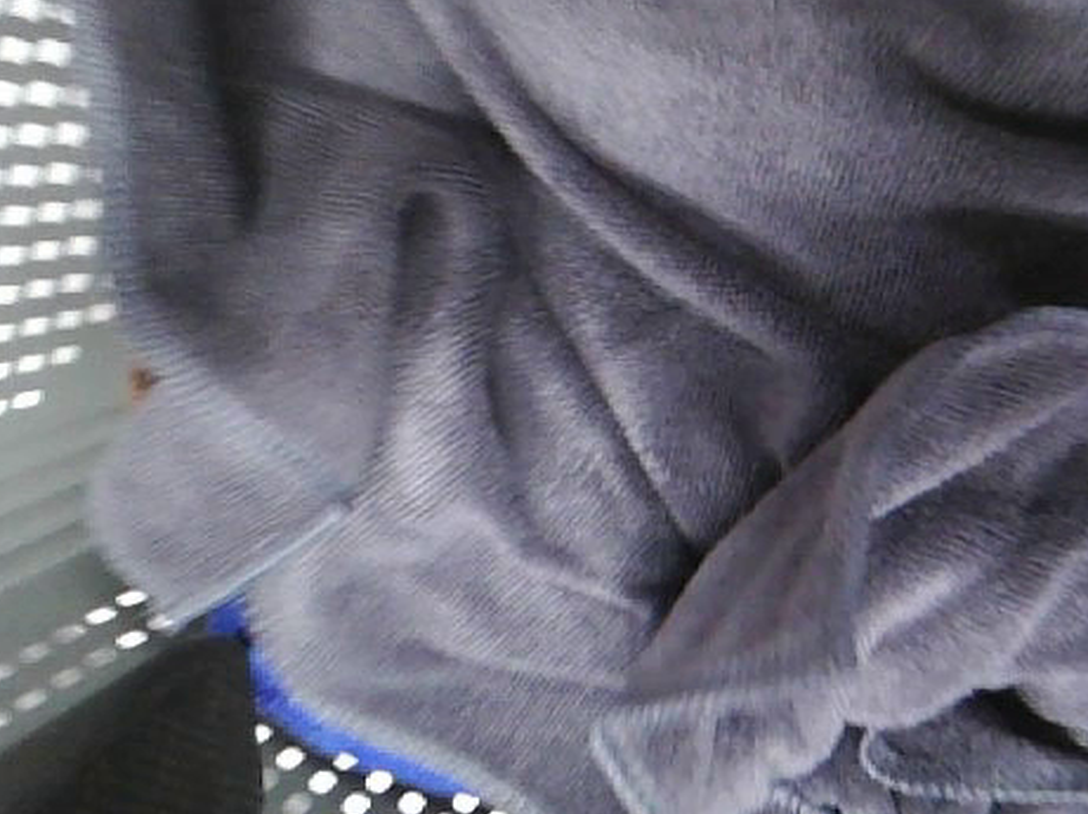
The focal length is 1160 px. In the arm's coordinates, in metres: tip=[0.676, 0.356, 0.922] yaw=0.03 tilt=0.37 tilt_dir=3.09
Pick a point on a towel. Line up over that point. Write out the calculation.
Towel: at (789, 369)
Where the gripper would land: (863, 484)
Offset right in the image ~ -0.023 m
Offset up in the image ~ 0.007 m
Image right, in the arm's axes = (cos(yaw), sin(yaw)) = (cos(0.03), sin(0.03)) = (1.000, 0.030)
Image up, in the arm's axes = (-sin(yaw), cos(yaw)) = (-0.030, 1.000)
Move = offset right * image right + offset up * image up = -0.023 * (1.000, 0.030) + 0.007 * (-0.030, 1.000) = (-0.023, 0.006) m
Target = tip + move = (0.676, 0.356) + (-0.023, 0.006) = (0.653, 0.362) m
Distance to move = sqrt((-0.023)**2 + 0.006**2) = 0.024 m
Lined up to begin with (within 0.02 m)? 0.024 >= 0.02, so no
